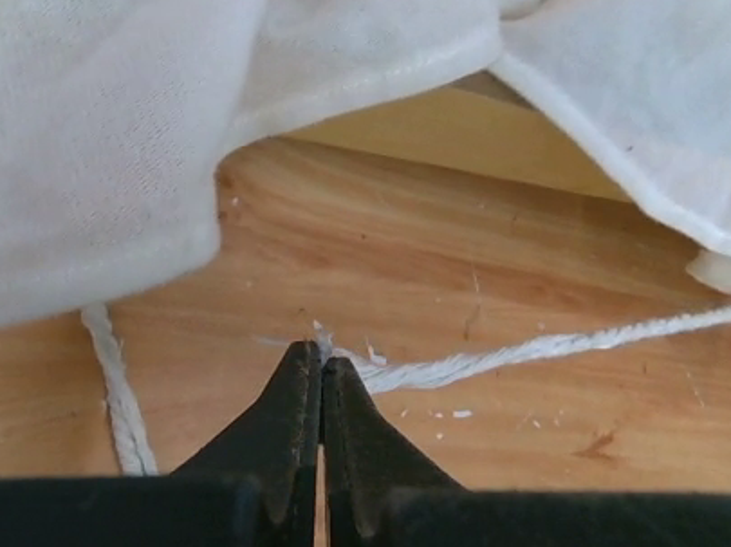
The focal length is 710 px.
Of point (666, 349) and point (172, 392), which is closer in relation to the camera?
point (172, 392)

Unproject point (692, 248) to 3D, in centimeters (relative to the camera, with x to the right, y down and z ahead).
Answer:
(15.9, -1.2, 35.3)

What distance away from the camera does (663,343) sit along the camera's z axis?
1.098 ft

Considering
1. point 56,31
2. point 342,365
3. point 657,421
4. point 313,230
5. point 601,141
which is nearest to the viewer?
point 56,31

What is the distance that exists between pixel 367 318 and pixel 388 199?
0.05m

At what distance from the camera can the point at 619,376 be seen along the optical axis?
12.54 inches

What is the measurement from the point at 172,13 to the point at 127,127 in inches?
0.76

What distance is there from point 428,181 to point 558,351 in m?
0.09

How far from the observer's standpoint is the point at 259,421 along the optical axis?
0.332 ft

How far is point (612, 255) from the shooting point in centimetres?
32.4

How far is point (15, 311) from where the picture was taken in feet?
0.35

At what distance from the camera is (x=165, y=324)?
219mm

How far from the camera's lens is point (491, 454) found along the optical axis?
0.28 m

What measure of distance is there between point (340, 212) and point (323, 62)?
0.13m

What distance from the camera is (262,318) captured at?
9.30 inches

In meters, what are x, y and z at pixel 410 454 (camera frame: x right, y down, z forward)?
(0.006, 0.024, 0.093)

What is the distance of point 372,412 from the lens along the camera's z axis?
10.9cm

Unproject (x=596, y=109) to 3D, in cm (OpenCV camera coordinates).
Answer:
(5.8, -4.1, 18.0)

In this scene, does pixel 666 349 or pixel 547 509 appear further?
pixel 666 349

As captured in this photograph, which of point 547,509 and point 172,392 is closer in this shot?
point 547,509

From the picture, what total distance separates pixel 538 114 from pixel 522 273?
12.8cm

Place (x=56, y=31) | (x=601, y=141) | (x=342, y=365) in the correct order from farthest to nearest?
(x=601, y=141)
(x=342, y=365)
(x=56, y=31)

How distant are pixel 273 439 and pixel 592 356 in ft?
0.80
